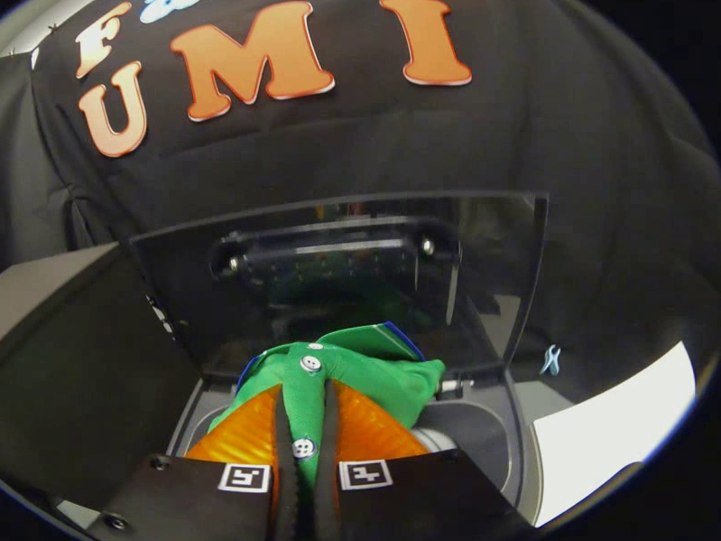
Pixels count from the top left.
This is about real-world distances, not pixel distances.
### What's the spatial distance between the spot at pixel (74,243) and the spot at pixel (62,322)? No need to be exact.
about 106cm

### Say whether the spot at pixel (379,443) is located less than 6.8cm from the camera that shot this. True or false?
false

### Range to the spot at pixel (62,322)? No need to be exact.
about 16cm

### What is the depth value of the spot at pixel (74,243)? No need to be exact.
about 76cm

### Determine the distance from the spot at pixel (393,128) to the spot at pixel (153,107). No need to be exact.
about 69cm

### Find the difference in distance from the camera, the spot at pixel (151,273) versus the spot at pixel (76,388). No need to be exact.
about 10cm

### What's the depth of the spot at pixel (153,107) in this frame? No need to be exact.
about 57cm

